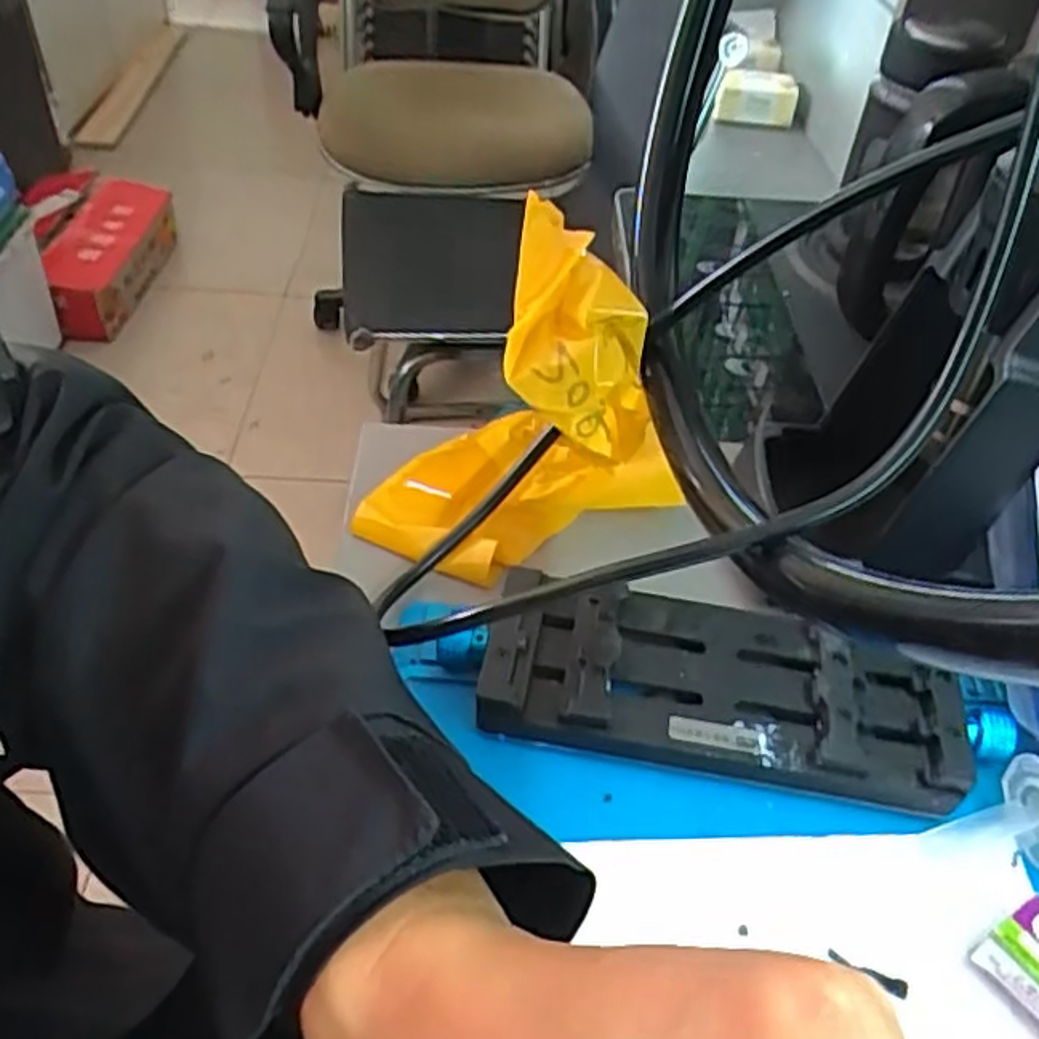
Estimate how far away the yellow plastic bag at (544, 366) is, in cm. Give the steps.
Opposite edges: (591, 234), (410, 559)
True size ≈ 13.5 cm
Apparent size = √((591 - 410)² + (559 - 234)²) = 372 px
Focal length ≈ 910 px
Depth = focal length × true size / apparent size = 910 × 13.5 / 372 = 33.0 cm
